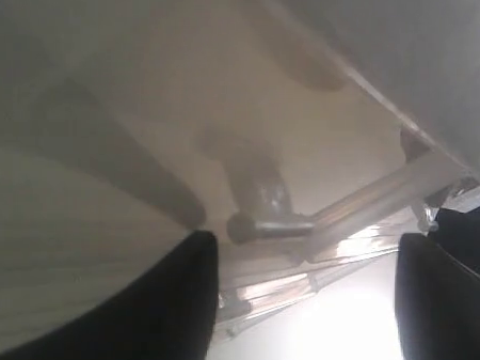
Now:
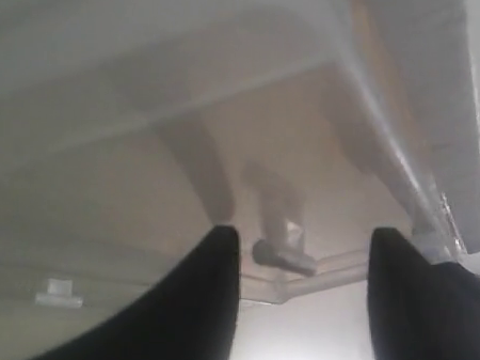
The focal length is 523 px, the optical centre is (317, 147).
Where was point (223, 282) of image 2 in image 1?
on the gripper
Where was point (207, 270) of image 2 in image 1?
on the gripper
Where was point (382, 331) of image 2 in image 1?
on the gripper
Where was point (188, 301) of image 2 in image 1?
on the gripper
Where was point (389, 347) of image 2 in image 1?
on the gripper
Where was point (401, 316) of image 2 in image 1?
on the gripper
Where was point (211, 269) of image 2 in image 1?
on the gripper
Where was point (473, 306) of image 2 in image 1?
on the gripper
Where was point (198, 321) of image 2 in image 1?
on the gripper
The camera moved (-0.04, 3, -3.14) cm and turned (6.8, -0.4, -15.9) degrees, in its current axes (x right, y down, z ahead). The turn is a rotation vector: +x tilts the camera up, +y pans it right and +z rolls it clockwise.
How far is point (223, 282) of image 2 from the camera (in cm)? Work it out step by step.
Same point in image 1: it moves with the camera, so can't triangulate
Estimated depth ≈ 9.8 cm
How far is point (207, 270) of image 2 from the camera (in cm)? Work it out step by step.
Same point in image 1: it moves with the camera, so can't triangulate
Estimated depth ≈ 9.4 cm
